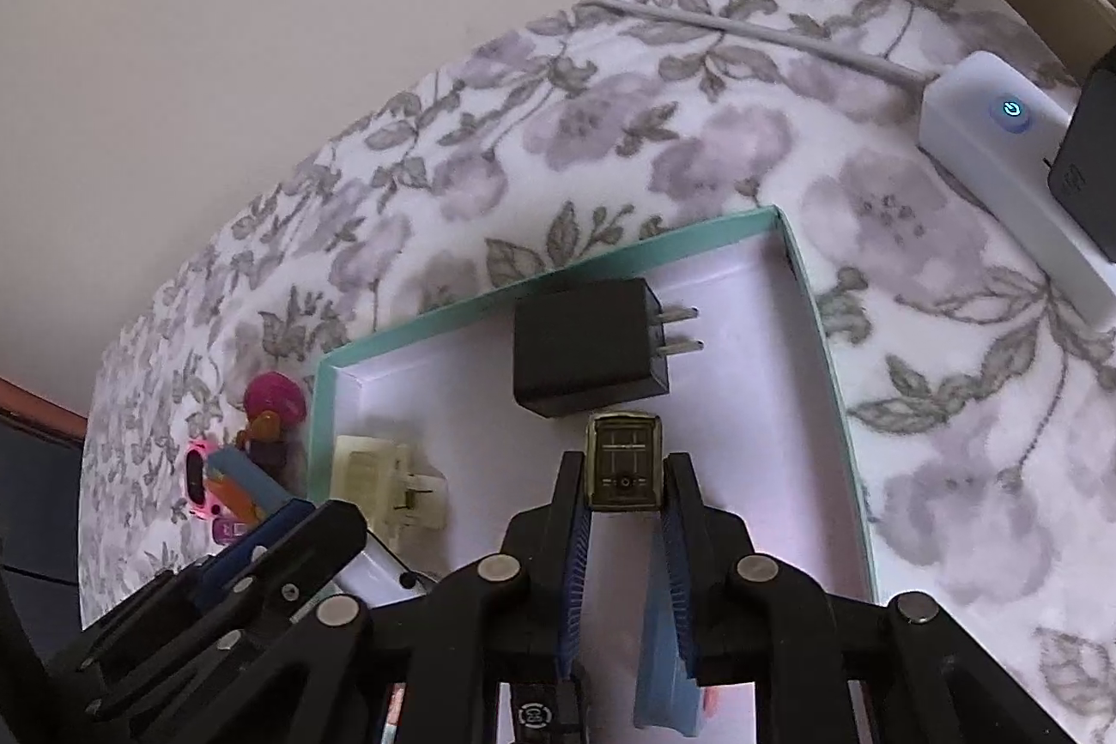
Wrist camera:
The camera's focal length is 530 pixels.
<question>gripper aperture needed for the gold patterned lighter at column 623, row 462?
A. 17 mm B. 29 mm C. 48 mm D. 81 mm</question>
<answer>A.</answer>
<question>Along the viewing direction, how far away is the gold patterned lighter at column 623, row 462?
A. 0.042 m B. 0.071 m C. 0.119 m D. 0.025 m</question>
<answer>C.</answer>
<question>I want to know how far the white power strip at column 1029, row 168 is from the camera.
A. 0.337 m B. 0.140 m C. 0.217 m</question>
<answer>B.</answer>
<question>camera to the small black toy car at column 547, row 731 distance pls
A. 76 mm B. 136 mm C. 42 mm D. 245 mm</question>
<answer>B.</answer>
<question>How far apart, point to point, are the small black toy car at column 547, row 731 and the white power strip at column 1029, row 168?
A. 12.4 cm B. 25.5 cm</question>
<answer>B.</answer>
